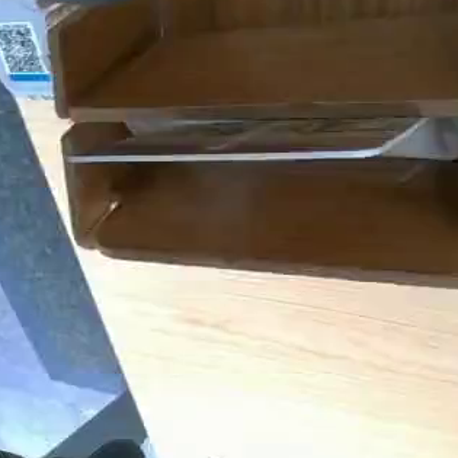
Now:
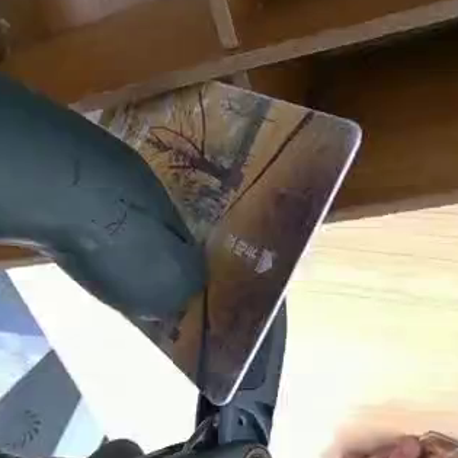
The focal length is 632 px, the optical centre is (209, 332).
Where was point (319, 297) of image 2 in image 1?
[424, 382]
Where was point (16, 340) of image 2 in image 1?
[72, 392]
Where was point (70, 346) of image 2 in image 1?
[153, 406]
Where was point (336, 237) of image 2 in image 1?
out of view
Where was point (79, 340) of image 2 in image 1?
[164, 402]
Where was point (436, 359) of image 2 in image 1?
out of view
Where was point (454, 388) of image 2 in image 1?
out of view
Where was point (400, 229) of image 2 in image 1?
out of view
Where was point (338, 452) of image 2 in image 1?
out of view
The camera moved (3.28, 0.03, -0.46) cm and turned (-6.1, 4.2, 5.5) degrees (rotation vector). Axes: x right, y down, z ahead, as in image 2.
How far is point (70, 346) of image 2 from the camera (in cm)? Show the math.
In image 1: (153, 406)
Lens distortion: small
Corrected for the turn = (153, 406) rotated by (6.1, -4.2, -5.5) degrees = (111, 346)
Parallax in x = 111 - 70 = 41 px
Pixels from centre = 111 - 209 = -98 px
Depth = (focal length * move right - pixels from centre * move ahead) / parallax = (632 * 3.28 - (-98) * (-0.46)) / 41 = (2072.96 - 45.08) / 41 = 2027.88 / 41 = 49.5 cm
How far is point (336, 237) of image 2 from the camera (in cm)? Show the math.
In image 1: out of view, so can't triangulate
Depth: about 31.9 cm
